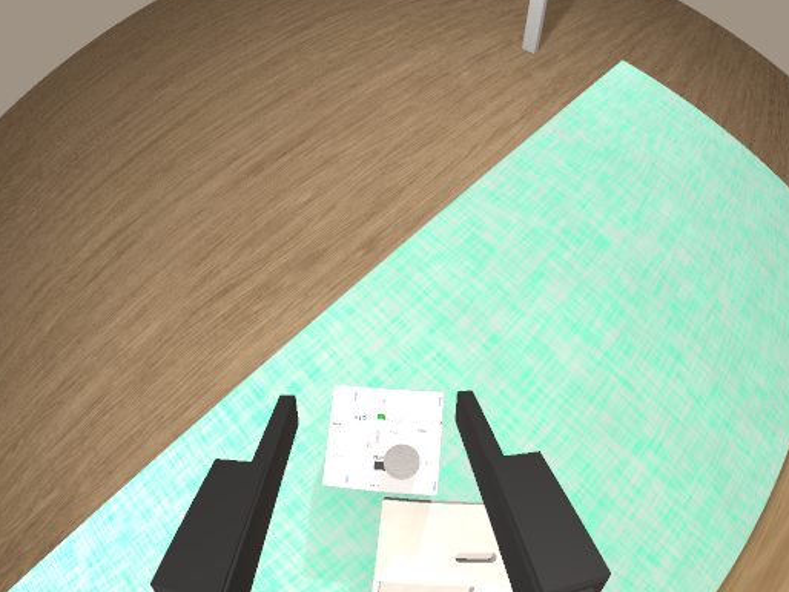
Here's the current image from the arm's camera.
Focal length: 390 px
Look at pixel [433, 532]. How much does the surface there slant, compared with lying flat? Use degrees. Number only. 0
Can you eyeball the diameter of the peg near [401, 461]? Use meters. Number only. 0.028
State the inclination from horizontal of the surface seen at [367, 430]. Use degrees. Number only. 0
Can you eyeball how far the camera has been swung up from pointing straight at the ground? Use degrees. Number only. 25
